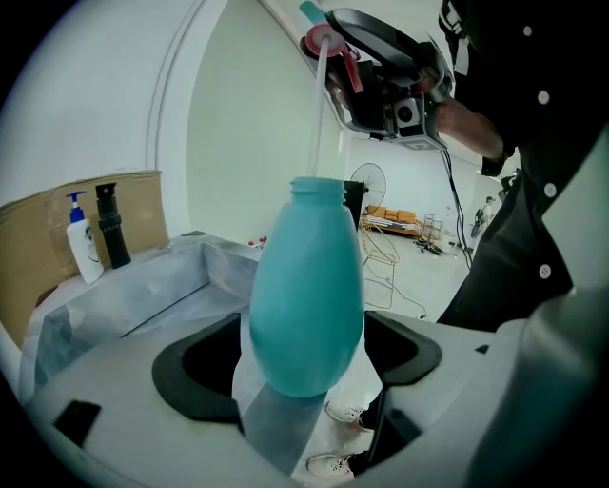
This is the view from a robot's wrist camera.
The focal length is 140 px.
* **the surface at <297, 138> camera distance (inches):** 51
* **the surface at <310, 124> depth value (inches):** 57
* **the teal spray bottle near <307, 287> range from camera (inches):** 3
